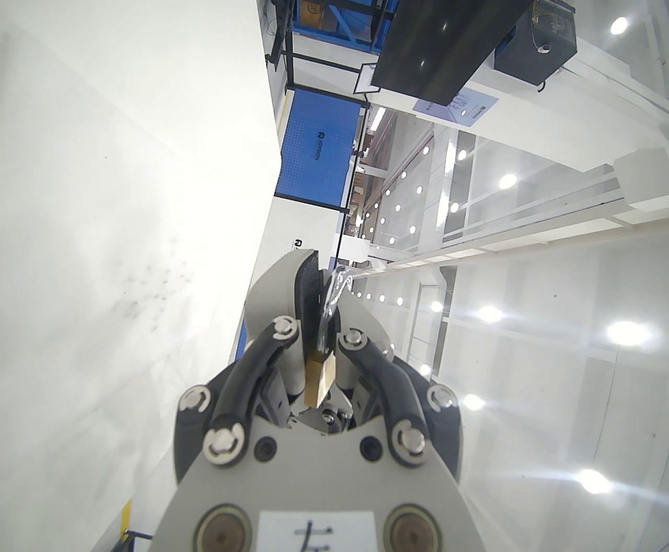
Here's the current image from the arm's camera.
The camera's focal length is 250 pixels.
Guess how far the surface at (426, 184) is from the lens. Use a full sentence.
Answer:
In camera coordinates, the surface at (426, 184) has a depth of 592.6 centimeters.
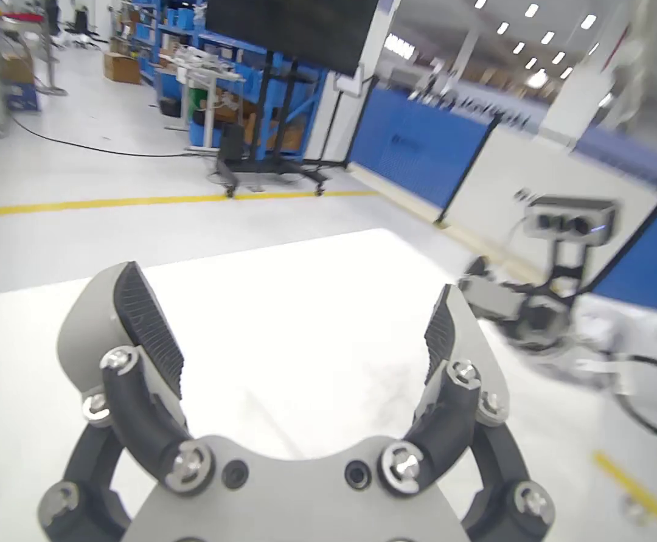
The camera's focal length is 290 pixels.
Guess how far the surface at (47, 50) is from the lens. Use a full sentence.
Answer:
In camera coordinates, the surface at (47, 50) has a depth of 312.7 centimeters.
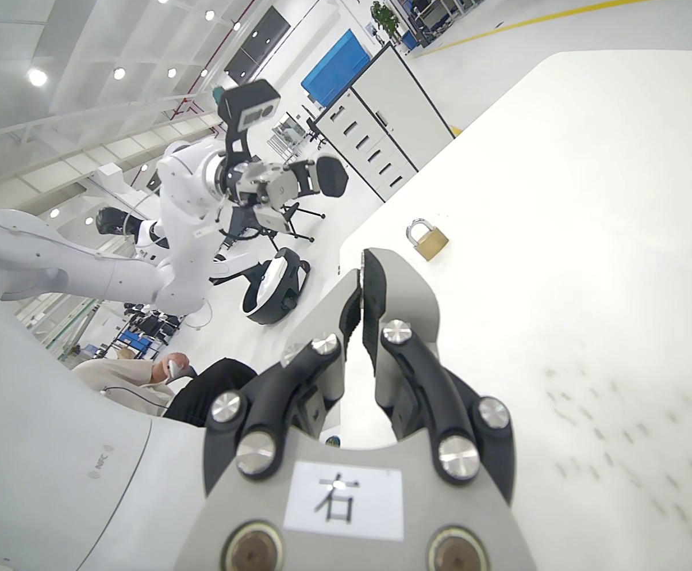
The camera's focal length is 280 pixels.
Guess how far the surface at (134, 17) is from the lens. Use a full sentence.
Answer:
In camera coordinates, the surface at (134, 17) has a depth of 301.2 centimeters.
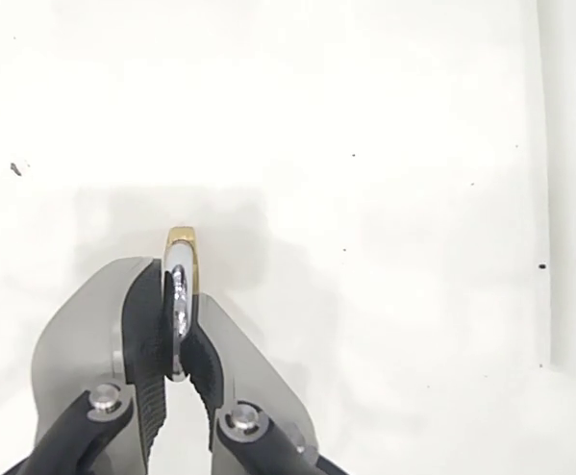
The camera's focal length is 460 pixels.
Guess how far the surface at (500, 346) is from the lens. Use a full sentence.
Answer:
In camera coordinates, the surface at (500, 346) has a depth of 19.7 centimeters.
